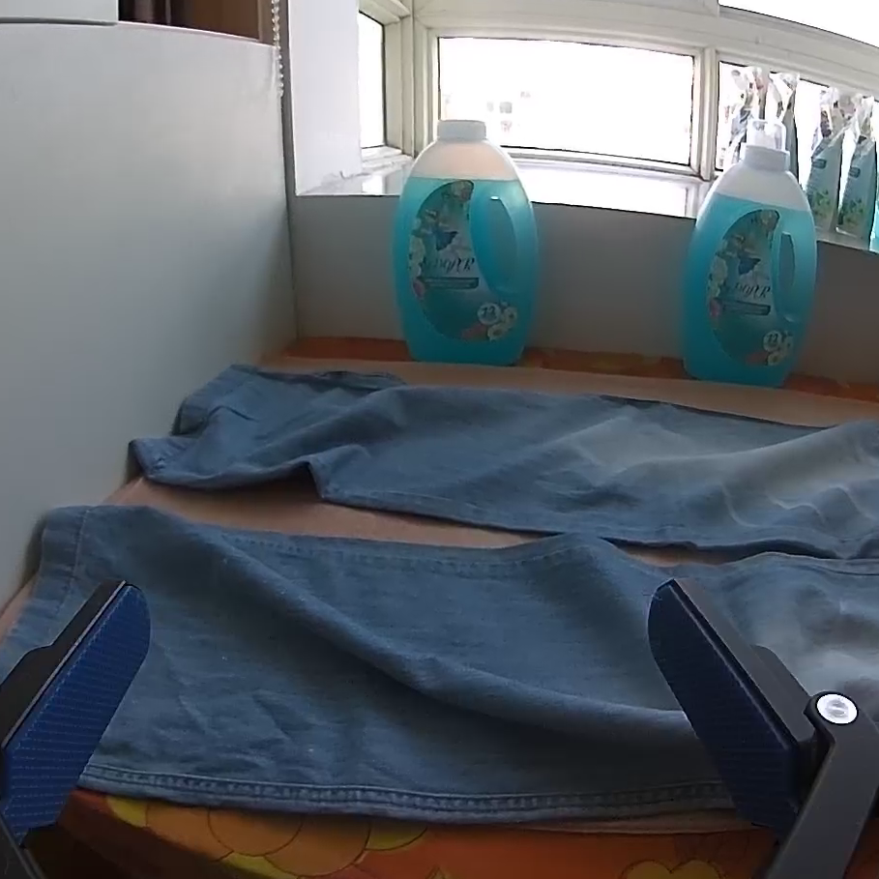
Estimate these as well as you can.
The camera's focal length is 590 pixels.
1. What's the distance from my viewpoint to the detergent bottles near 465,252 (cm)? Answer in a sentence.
The depth at the detergent bottles near 465,252 is 60.9 centimetres.
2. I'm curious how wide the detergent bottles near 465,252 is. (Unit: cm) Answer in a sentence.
The detergent bottles near 465,252 are approximately 16.2 centimetres in width.
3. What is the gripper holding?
nothing
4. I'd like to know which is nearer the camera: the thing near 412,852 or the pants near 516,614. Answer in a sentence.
Comparing the thing near 412,852 with the pants near 516,614, the nearer to the camera is the thing near 412,852.
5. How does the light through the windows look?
very bright, overexposed
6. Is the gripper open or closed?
open
